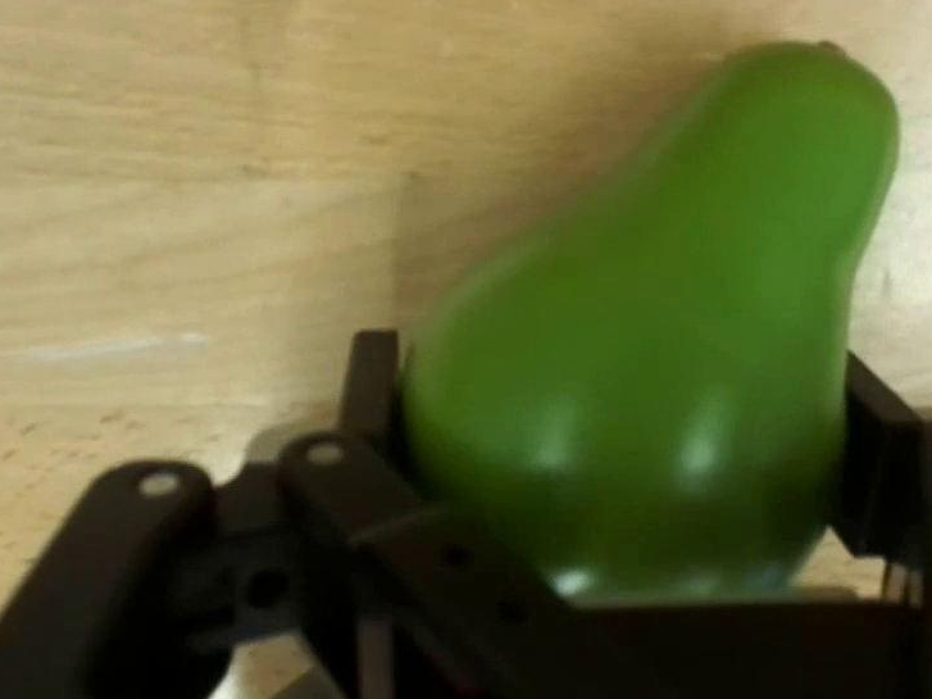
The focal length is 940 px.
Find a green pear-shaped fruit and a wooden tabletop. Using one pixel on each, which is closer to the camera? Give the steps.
Green pear-shaped fruit: at (658, 328), depth ~ 12.3 cm
Wooden tabletop: at (17, 234), depth ~ 17.0 cm
Compare the depths: 12.3 < 17.0
Closer to the camera: green pear-shaped fruit
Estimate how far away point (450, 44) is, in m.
0.15
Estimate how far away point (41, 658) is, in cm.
8.4
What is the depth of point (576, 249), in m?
0.13
